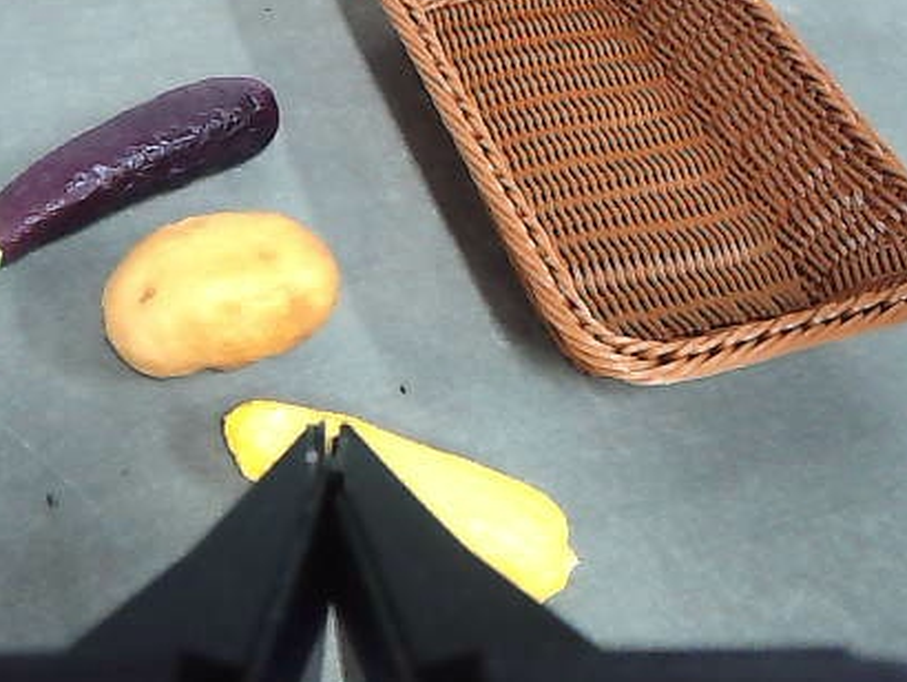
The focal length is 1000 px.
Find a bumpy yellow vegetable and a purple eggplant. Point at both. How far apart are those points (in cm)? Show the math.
Bumpy yellow vegetable: pixel (456, 501), depth ~ 35.2 cm
Purple eggplant: pixel (118, 171), depth ~ 43.5 cm
Difference across the image ~ 18.3 cm
Depth difference = 43.5 - 35.2 = 8.3 cm
Straight-line distance = sqrt(difference across the image**2 + depth difference**2) = sqrt(18.3**2 + 8.3**2) = 20.1 cm
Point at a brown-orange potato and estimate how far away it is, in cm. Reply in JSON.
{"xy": [220, 293], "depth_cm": 37.9}
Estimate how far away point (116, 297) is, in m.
0.388
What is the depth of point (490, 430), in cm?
42.0
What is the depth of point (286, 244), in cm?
39.6
